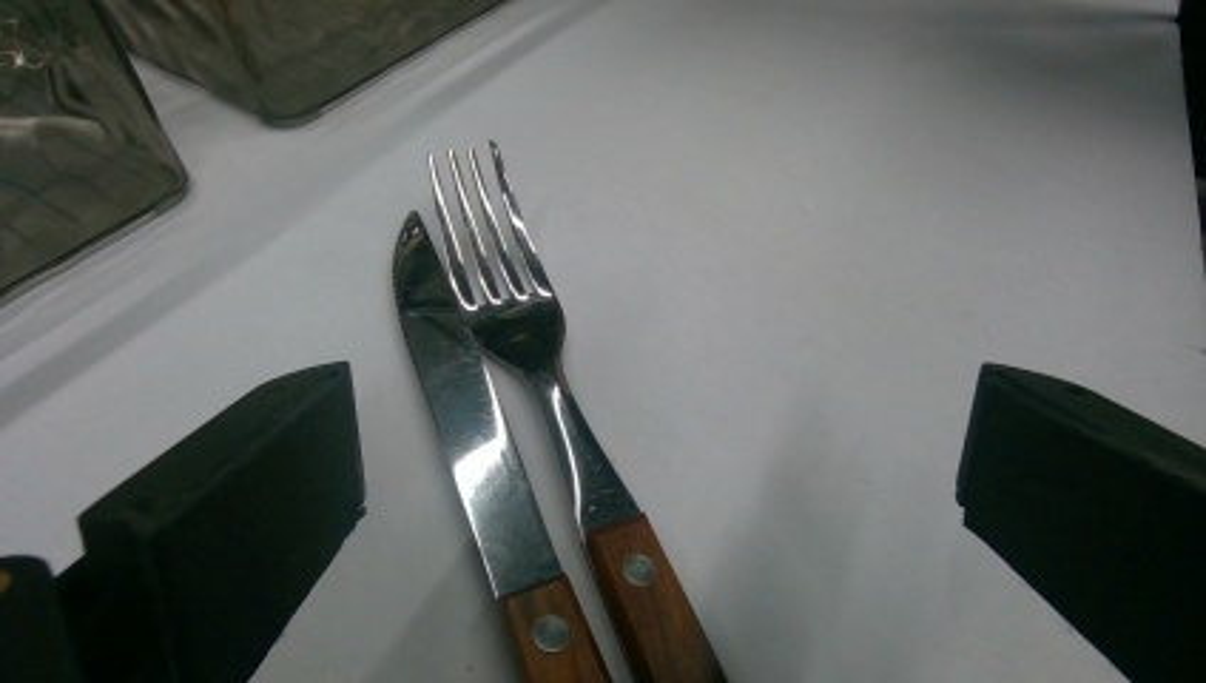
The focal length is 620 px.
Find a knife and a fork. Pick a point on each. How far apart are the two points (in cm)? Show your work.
Knife: pixel (556, 644), depth ≈ 10.4 cm
Fork: pixel (507, 303), depth ≈ 15.7 cm
Gap across the image ≈ 6.3 cm
Depth gap = 15.7 - 10.4 = 5.3 cm
Total distance = sqrt(gap across the image^2 + depth gap^2) = sqrt(6.3^2 + 5.3^2) = 8.2 cm
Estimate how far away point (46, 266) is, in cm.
14.9
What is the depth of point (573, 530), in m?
0.126
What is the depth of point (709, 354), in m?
0.157
